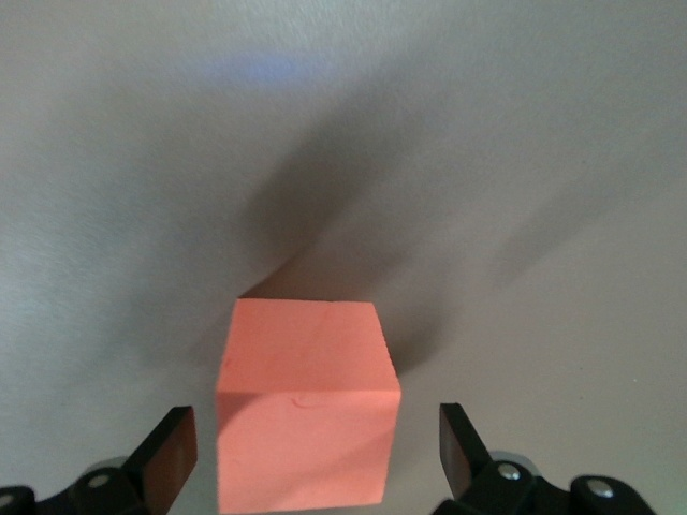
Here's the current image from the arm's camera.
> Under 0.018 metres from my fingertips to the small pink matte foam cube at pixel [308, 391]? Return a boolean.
False
